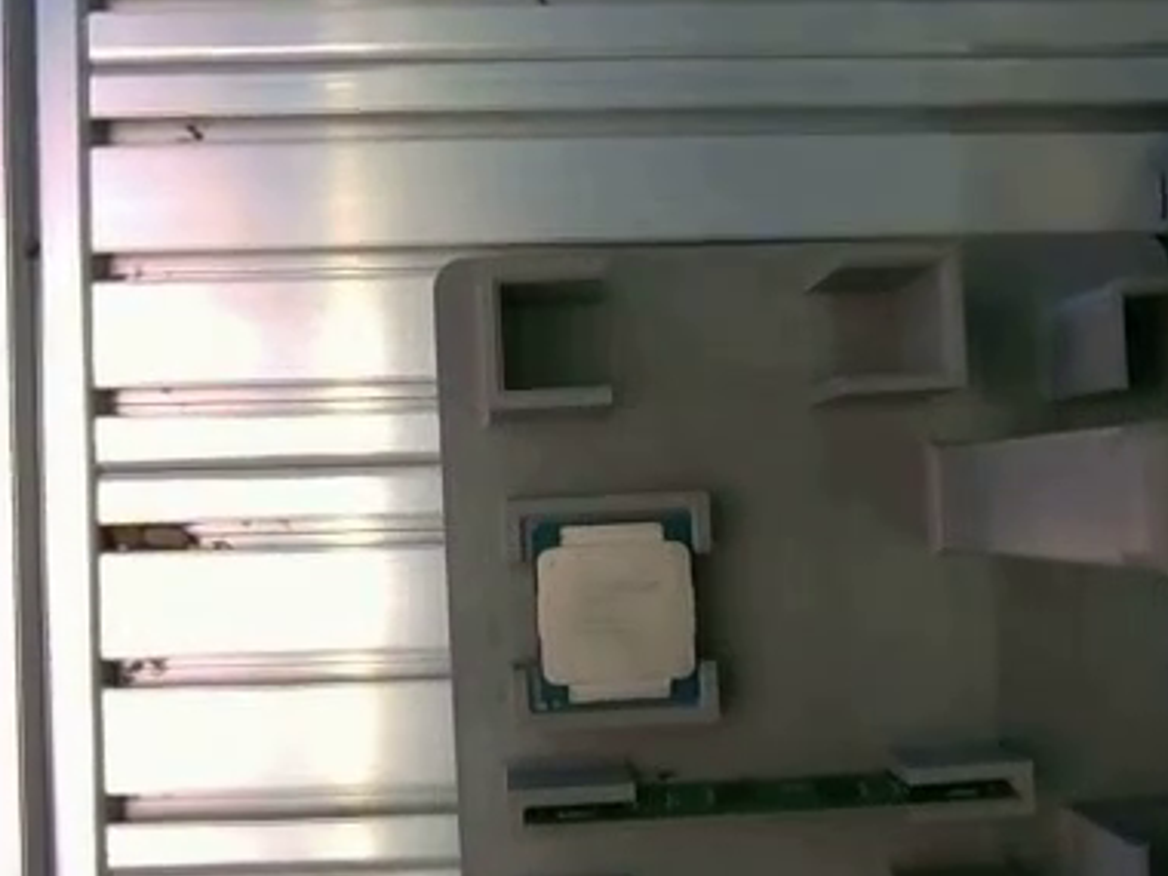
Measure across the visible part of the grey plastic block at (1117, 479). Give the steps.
Real span ≈ 2.6 cm
Endpoints: (1117, 428), (1117, 564)
Span in pixels = 564 - 428 = 136 px
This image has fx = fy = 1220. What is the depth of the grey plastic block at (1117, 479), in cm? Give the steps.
Distance from the camera = focal length * real span / span in pixels = 1220 * 2.6 / 136 = 23.3 cm
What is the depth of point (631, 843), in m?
0.351
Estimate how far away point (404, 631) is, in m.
0.355
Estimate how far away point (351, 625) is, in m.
0.355
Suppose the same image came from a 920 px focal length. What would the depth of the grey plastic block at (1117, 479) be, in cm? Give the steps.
Distance from the camera = focal length * real span / span in pixels = 920 * 2.6 / 136 = 17.6 cm
